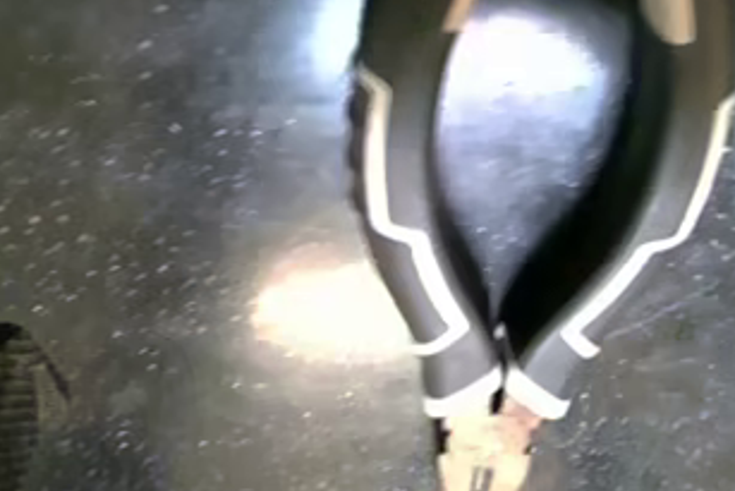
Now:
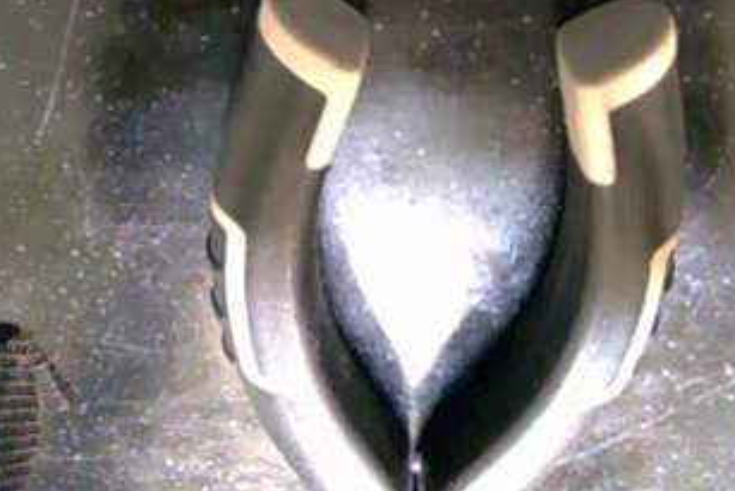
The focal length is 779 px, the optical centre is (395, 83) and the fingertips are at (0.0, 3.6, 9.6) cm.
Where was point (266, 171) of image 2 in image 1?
[413, 32]
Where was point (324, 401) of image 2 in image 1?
[437, 251]
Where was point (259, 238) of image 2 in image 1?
[402, 93]
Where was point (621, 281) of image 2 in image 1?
[693, 128]
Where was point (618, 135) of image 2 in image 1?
out of view
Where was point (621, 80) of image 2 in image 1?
out of view
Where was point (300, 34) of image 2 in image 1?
out of view
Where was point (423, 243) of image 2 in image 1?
[514, 123]
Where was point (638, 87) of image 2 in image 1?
out of view
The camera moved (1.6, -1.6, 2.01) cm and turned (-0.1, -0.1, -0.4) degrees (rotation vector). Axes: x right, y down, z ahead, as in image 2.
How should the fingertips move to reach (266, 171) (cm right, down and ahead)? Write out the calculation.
In image 1: (413, 32)
Lens distortion: small
With the camera's turn undone = (413, 32) rotated by (0.1, 0.1, 0.4) degrees = (415, 31)
Parallax in x = 415 - 266 = 149 px
Pixels from centre = 415 - 395 = 20 px
Depth = (focal length * move right - pixels from centre * move ahead) / parallax = (779 * 1.6 - 20 * 2.01) / 149 = (1246.4 - 40.2) / 149 = 1206.2 / 149 = 8.1 cm
Right of the camera = (x - centre x) * depth / focal length = (266 - 395) * 8.1 / 779 = -1.3 cm
Down from the camera = (y - centre y) * depth / focal length = (171 - 83) * 8.1 / 779 = 0.9 cm
From the fingertips = (right, down, depth) - fingertips = (-1.3, 0.9, 8.1) - (0.0, 3.6, 9.6) = (-1.3, -2.7, -1.5) cm
Between the fingers? no
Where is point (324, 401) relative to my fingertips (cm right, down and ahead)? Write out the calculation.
In image 1: (437, 251)
Lens distortion: small
With the camera's turn undone = (437, 251) rotated by (0.1, 0.1, 0.4) degrees = (437, 250)
Parallax in y = 250 - 401 = -151 px
Pixels from centre = 250 - 83 = 167 px
Depth = (focal length * move down - pixels from centre * move ahead) / parallax = (779 * (-1.6) - 167 * 2.01) / (-151) = (-1246.4 - 335.67) / (-151) = -1582.07 / (-151) = 10.5 cm
Right of the camera = (x - centre x) * depth / focal length = (324 - 395) * 10.5 / 779 = -1.0 cm
Down from the camera = (y - centre y) * depth / focal length = (401 - 83) * 10.5 / 779 = 4.3 cm
From the fingertips = (right, down, depth) - fingertips = (-1.0, 4.3, 10.5) - (0.0, 3.6, 9.6) = (-1.0, 0.7, 0.9) cm
Between the fingers? maybe
